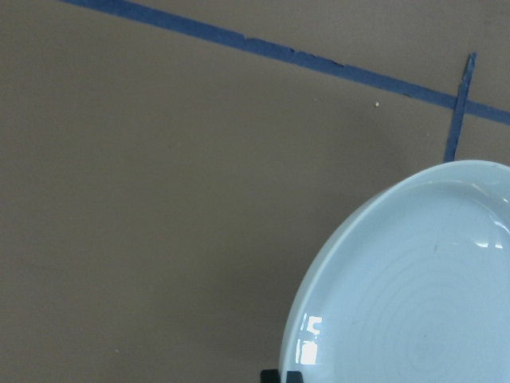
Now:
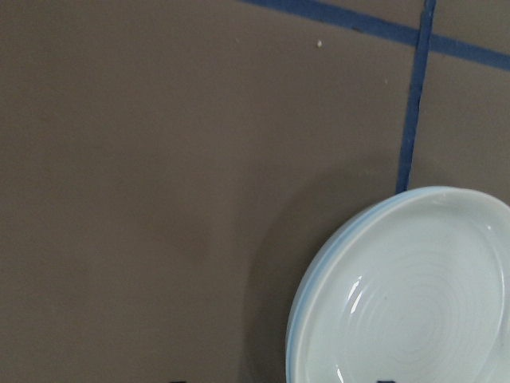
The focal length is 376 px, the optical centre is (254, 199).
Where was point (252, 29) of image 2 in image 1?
[327, 92]
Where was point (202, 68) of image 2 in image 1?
[288, 119]
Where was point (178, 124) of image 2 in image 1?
[267, 160]
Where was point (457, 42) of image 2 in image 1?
[489, 107]
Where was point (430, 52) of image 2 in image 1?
[465, 114]
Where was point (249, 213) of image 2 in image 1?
[313, 233]
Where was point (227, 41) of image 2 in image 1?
[308, 100]
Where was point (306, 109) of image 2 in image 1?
[363, 154]
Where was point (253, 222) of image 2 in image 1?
[315, 240]
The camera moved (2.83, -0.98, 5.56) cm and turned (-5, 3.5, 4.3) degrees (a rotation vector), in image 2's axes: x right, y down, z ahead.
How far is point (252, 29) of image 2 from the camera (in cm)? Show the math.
In image 1: (327, 92)
Lens distortion: small
Corrected for the turn = (327, 92) rotated by (5, -3.5, -4.3) degrees = (296, 52)
Disparity in x = 296 − 252 = 44 px
Pixels from centre = 296 − 254 = 42 px
Depth = (focal length × move right − pixels from centre × move ahead) ÷ disparity = (376 × 2.83 − 42 × 5.56) ÷ 44 = (1064.08 − 233.52) ÷ 44 = 830.56 ÷ 44 = 18.9 cm
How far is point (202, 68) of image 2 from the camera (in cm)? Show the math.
In image 1: (288, 119)
Lens distortion: small
Corrected for the turn = (288, 119) rotated by (5, -3.5, -4.3) degrees = (258, 83)
Disparity in x = 258 − 202 = 56 px
Pixels from centre = 258 − 254 = 4 px
Depth = (focal length × move right − pixels from centre × move ahead) ÷ disparity = (376 × 2.83 − 4 × 5.56) ÷ 56 = (1064.08 − 22.24) ÷ 56 = 1041.84 ÷ 56 = 18.6 cm
